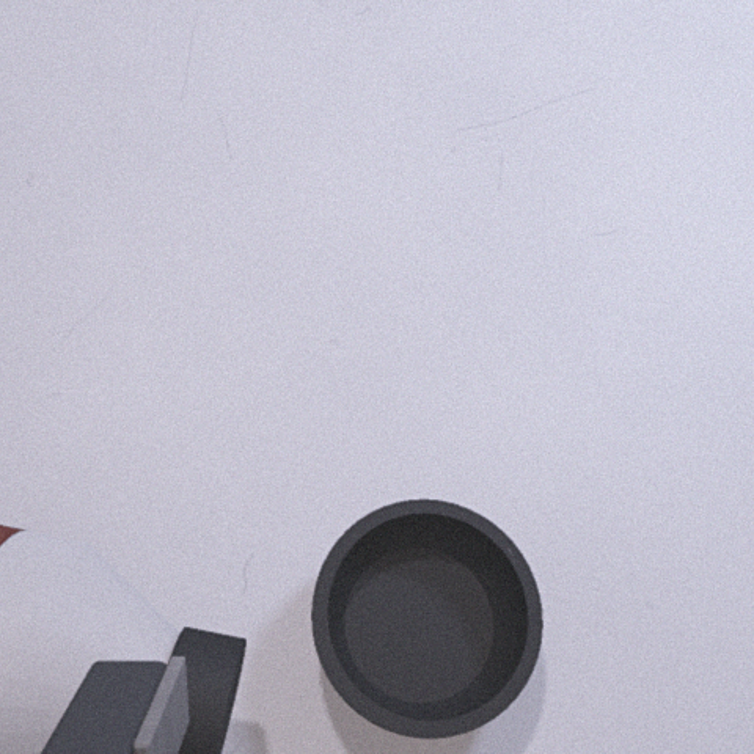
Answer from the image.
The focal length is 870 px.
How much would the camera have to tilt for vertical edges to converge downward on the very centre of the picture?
27°
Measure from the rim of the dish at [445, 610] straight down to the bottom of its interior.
0.5 inches
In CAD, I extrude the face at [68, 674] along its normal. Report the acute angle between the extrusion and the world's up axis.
31°
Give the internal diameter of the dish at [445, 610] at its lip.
1.9 inches
